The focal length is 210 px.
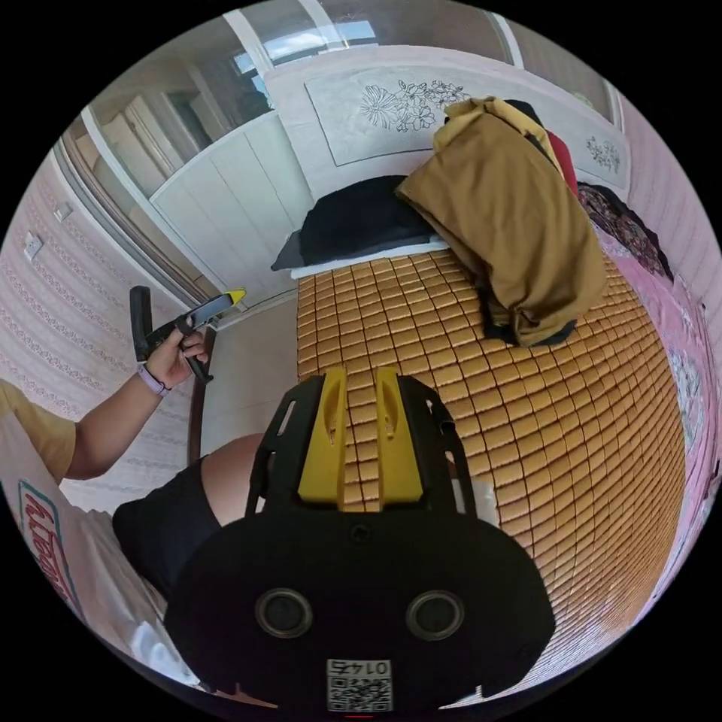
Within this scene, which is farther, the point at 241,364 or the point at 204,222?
the point at 241,364

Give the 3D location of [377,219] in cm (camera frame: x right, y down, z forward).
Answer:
(2.8, -28.4, 34.5)

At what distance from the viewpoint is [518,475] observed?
0.650ft

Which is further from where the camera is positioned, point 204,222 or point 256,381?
point 256,381

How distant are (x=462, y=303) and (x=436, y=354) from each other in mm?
105

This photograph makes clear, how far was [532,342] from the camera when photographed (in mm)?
257

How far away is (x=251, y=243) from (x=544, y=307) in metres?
1.187

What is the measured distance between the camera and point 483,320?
0.949ft

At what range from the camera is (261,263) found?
1018 millimetres

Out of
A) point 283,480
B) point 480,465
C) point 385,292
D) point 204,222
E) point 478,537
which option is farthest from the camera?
point 204,222

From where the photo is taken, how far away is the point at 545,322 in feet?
0.768

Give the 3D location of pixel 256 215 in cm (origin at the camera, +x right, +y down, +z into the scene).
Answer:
(-49.0, -69.7, 74.4)

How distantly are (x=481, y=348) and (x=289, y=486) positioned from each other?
29.6 cm

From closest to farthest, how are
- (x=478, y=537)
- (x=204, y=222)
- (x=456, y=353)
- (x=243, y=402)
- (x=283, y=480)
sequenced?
(x=478, y=537), (x=283, y=480), (x=456, y=353), (x=204, y=222), (x=243, y=402)

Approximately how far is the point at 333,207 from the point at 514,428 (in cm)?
54.1

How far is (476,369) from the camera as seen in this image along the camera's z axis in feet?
0.865

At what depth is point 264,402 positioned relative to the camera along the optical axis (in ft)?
3.473

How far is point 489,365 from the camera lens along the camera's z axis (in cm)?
26.2

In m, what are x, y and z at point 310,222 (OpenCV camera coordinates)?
(-0.122, -0.335, 0.410)

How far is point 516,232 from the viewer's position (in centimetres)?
22.7

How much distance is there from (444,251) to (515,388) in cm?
28.9

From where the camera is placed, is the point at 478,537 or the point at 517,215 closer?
the point at 478,537

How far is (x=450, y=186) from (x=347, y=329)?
28.7 centimetres
